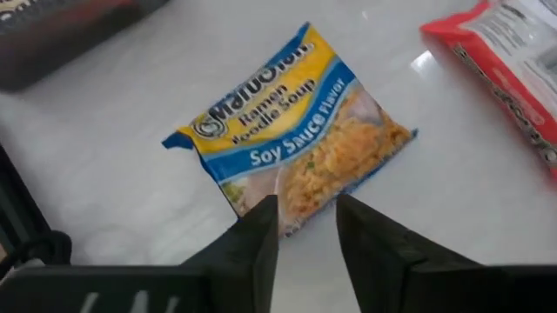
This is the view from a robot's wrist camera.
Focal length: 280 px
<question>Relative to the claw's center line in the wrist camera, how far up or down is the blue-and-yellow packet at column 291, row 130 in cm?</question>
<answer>up 1.2</answer>
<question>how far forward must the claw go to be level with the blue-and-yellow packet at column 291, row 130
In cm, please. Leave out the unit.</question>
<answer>7.5</answer>
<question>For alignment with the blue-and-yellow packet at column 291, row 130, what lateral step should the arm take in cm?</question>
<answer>left 0.4</answer>
